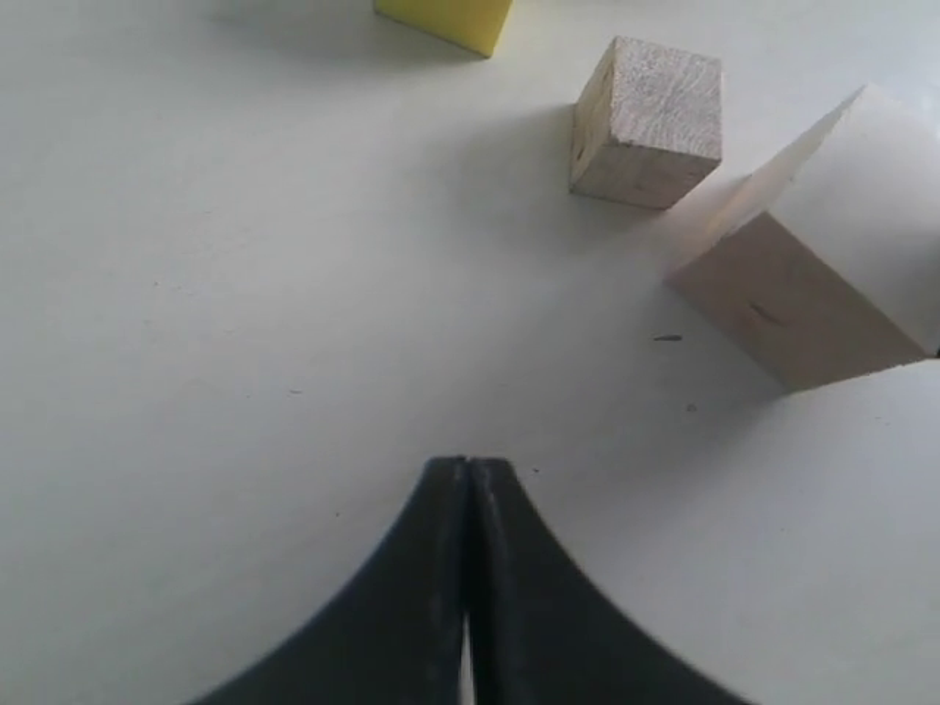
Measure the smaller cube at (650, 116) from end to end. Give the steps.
Actual size ≈ 6.9 cm
Edge pixels: (633, 205), (665, 45)
Apparent size = √((665 − 633)² + (205 − 45)²) = 163 px
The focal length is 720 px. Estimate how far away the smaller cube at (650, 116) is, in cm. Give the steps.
Depth = focal length × actual size / apparent size = 720 × 6.9 / 163 = 30.5 cm
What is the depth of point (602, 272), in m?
0.330
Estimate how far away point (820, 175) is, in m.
0.266
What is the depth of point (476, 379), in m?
0.306
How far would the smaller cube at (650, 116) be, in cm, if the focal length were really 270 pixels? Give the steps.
Depth = focal length × actual size / apparent size = 270 × 6.9 / 163 = 11.4 cm
